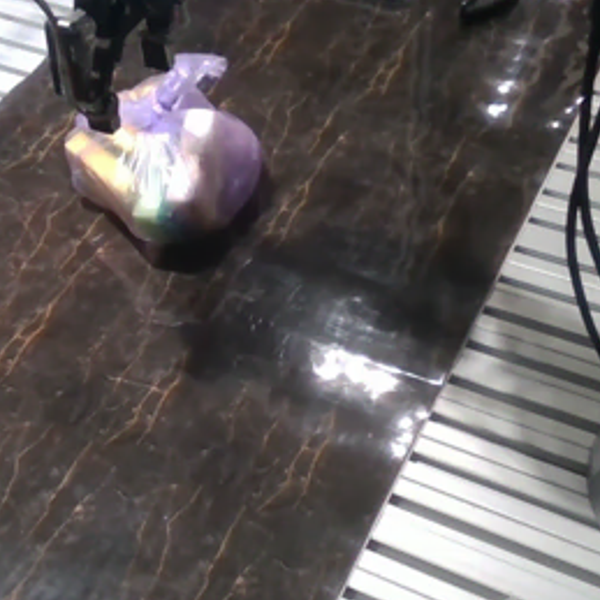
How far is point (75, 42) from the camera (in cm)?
72.0
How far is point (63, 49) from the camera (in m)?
0.73
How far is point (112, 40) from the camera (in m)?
0.75
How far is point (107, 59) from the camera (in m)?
0.76
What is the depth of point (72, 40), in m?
0.72
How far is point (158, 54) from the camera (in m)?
0.85
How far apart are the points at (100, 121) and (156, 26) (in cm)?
9.8
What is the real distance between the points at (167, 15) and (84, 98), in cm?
11.5
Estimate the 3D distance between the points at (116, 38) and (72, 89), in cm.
4.8
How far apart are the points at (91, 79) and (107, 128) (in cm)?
4.6
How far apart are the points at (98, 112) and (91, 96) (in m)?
0.02
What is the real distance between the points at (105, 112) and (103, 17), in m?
0.07
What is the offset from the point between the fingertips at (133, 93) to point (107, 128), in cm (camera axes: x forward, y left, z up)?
-3.4, 1.5, -3.3
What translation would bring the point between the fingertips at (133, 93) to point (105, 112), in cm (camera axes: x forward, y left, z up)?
-4.5, 1.5, -2.3
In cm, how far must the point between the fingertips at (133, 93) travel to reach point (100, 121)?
5.5
